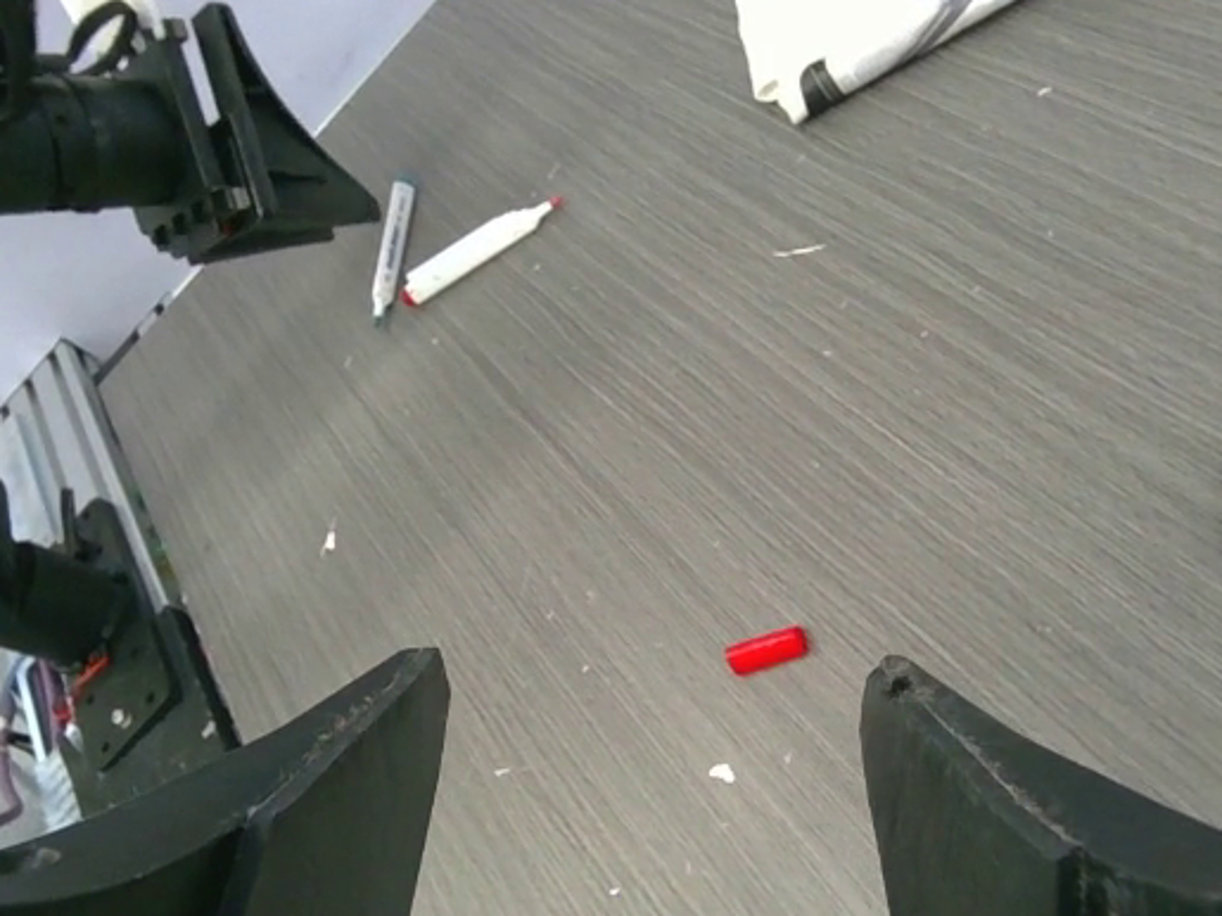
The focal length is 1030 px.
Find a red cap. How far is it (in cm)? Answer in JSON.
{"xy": [779, 646], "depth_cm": 39.4}
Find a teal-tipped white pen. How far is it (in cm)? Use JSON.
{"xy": [387, 300], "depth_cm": 61.5}
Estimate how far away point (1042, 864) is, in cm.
7.8
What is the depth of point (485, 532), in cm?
50.7
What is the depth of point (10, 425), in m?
0.800
